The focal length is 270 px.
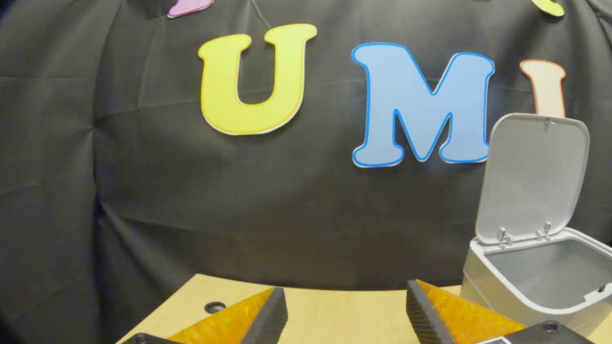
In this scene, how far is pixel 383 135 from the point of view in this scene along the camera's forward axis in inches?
23.01

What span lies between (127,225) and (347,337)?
79.7cm

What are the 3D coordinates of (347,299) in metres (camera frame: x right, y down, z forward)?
(0.100, 0.385, 0.612)

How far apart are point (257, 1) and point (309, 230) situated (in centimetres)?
75.9

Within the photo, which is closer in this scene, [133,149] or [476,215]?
[476,215]

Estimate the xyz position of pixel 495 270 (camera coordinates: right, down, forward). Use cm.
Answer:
(21.9, 13.4, 22.8)

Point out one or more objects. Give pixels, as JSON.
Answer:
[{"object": "bin", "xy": [597, 260]}]

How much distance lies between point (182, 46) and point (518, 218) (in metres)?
0.95

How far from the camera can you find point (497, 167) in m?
0.28

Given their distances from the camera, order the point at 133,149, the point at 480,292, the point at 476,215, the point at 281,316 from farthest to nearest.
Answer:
the point at 133,149, the point at 476,215, the point at 480,292, the point at 281,316

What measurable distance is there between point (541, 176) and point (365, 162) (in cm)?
38.8

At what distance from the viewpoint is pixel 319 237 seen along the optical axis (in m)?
0.64

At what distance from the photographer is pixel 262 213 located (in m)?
0.66

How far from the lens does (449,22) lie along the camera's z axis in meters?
0.53

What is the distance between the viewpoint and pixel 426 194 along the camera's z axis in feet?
1.92

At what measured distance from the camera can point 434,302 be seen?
0.11m

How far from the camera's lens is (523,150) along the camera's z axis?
264 millimetres
